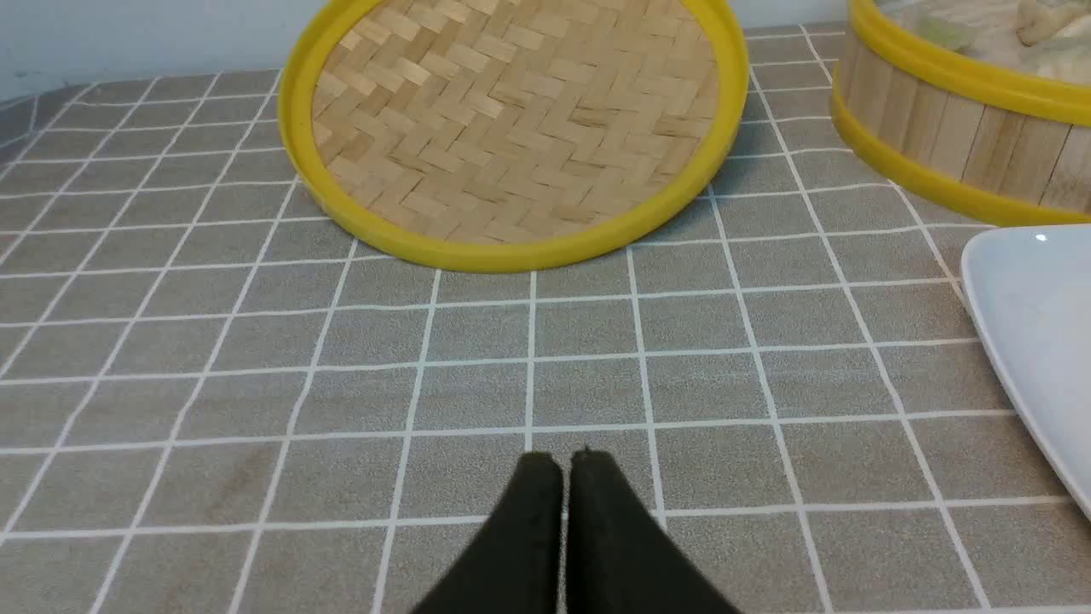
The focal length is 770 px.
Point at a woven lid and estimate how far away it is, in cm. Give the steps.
Position in the image: (512, 129)
Opposite edges: (282, 136), (735, 136)
Size in the image = 735 - 282 = 453 px
True size: about 25.2 cm
Distance from the camera = focal length * true size / size in the image = 770 * 25.2 / 453 = 42.8 cm
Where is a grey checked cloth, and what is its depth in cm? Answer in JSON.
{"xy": [597, 357], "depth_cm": 33.2}
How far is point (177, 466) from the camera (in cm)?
30.3
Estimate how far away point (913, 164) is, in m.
0.400
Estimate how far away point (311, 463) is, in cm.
29.9
